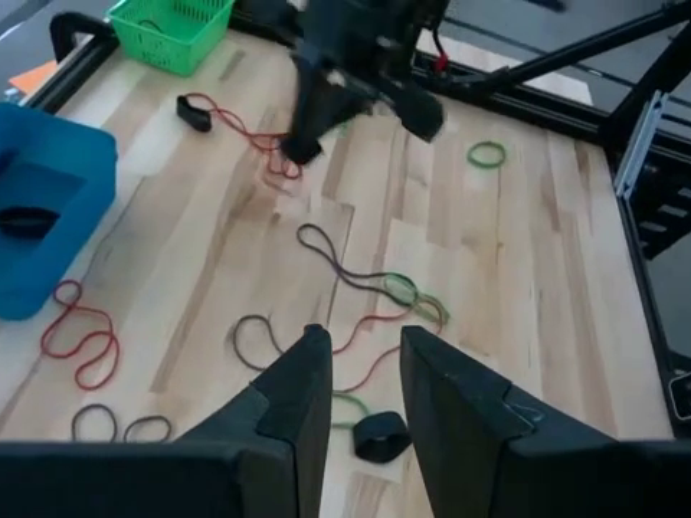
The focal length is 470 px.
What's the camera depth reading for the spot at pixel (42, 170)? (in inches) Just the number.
18.2
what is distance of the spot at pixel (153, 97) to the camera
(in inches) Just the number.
22.3
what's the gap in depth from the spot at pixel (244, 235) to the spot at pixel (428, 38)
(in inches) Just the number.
11.3
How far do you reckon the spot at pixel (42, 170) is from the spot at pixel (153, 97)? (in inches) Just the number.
6.6
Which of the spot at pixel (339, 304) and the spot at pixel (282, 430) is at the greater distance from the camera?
spot at pixel (339, 304)
